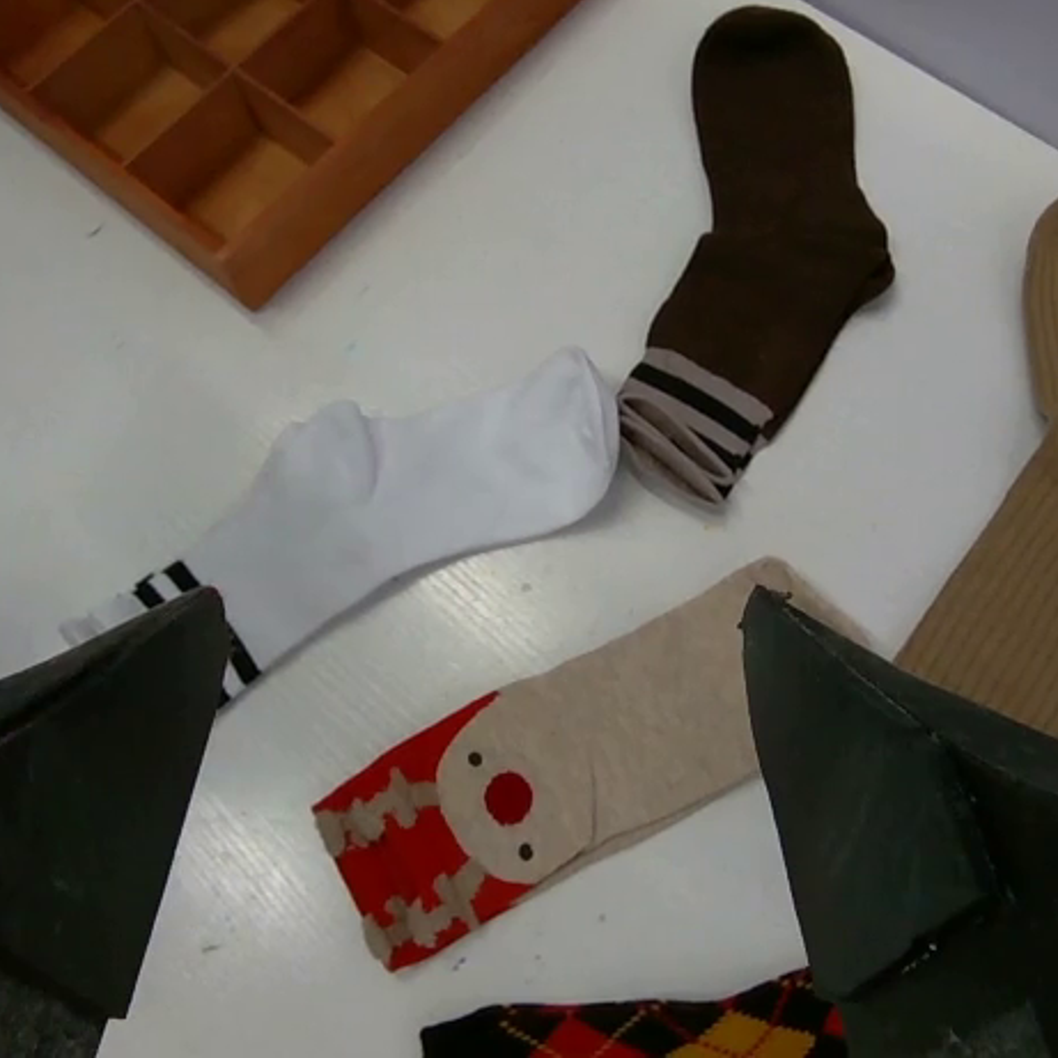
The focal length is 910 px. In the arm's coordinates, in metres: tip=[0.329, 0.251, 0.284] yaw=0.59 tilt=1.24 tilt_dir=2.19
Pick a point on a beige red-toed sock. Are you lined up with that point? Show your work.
Beige red-toed sock: pixel (632, 726)
Going straight down, the gripper lands at: (552, 756)
Gap right in the picture ≈ 0.036 m
Gap up in the picture ≈ 0.014 m
Picture right, in the arm's axes = (cos(yaw), sin(yaw)) = (cos(0.59), sin(0.59)) = (0.831, 0.556)
Picture up, in the arm's axes = (-sin(yaw), cos(yaw)) = (-0.556, 0.831)
Move = gap right · picture right + gap up · picture up = 0.036 · (0.831, 0.556) + 0.014 · (-0.556, 0.831) = (0.022, 0.032) m
Goal = tip + move = (0.329, 0.251) + (0.022, 0.032) = (0.351, 0.283) m
Length of the move = √(0.022² + 0.032²) = 0.039 m
Lined up (within 0.02 m)? 0.039 ≥ 0.02, so no
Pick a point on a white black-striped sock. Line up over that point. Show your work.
White black-striped sock: pixel (405, 496)
Going straight down, the gripper lands at: (552, 756)
Gap right in the picture ≈ -0.071 m
Gap up in the picture ≈ 0.124 m
Picture right, in the arm's axes = (cos(yaw), sin(yaw)) = (cos(0.59), sin(0.59)) = (0.831, 0.556)
Picture up, in the arm's axes = (-sin(yaw), cos(yaw)) = (-0.556, 0.831)
Move = gap right · picture right + gap up · picture up = -0.071 · (0.831, 0.556) + 0.124 · (-0.556, 0.831) = (-0.128, 0.064) m
Goal = tip + move = (0.329, 0.251) + (-0.128, 0.064) = (0.201, 0.315) m
Length of the move = √((-0.128)² + 0.064²) = 0.143 m
Already lined up (within 0.02 m)? 0.143 ≥ 0.02, so no
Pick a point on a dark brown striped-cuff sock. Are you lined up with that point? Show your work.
Dark brown striped-cuff sock: pixel (769, 232)
Going straight down, the gripper lands at: (552, 756)
Gap right in the picture ≈ 0.117 m
Gap up in the picture ≈ 0.263 m
Picture right, in the arm's axes = (cos(yaw), sin(yaw)) = (cos(0.59), sin(0.59)) = (0.831, 0.556)
Picture up, in the arm's axes = (-sin(yaw), cos(yaw)) = (-0.556, 0.831)
Move = gap right · picture right + gap up · picture up = 0.117 · (0.831, 0.556) + 0.263 · (-0.556, 0.831) = (-0.049, 0.284) m
Goal = tip + move = (0.329, 0.251) + (-0.049, 0.284) = (0.280, 0.535) m
Length of the move = √((-0.049)² + 0.284²) = 0.288 m
Lined up (within 0.02 m)? 0.288 ≥ 0.02, so no
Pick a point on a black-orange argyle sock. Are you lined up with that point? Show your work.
Black-orange argyle sock: pixel (678, 1027)
Going straight down, the gripper lands at: (552, 756)
Gap right in the picture ≈ 0.049 m
Gap up in the picture ≈ -0.104 m
Picture right, in the arm's axes = (cos(yaw), sin(yaw)) = (cos(0.59), sin(0.59)) = (0.831, 0.556)
Picture up, in the arm's axes = (-sin(yaw), cos(yaw)) = (-0.556, 0.831)
Move = gap right · picture right + gap up · picture up = 0.049 · (0.831, 0.556) + (-0.104) · (-0.556, 0.831) = (0.099, -0.059) m
Goal = tip + move = (0.329, 0.251) + (0.099, -0.059) = (0.428, 0.192) m
Length of the move = √(0.099² + (-0.059)²) = 0.115 m
Lined up (within 0.02 m)? 0.115 ≥ 0.02, so no
